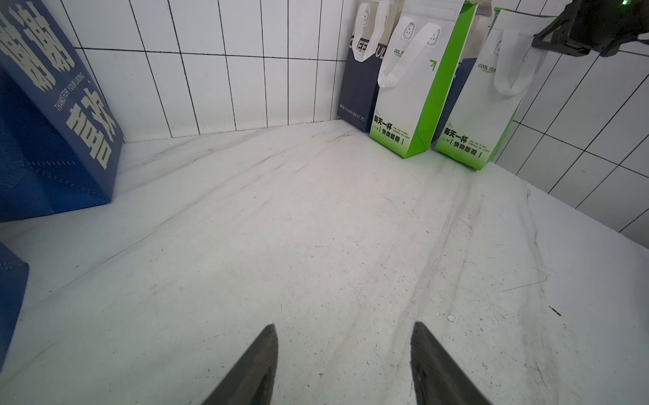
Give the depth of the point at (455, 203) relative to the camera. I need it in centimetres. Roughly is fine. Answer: 43 cm
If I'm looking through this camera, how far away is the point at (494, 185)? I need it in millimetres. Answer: 503 mm
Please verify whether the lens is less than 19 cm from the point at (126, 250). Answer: no
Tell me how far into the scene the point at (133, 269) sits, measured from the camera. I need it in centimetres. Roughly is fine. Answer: 24 cm
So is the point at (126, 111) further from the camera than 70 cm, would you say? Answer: no
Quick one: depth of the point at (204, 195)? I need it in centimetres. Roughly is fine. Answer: 33 cm
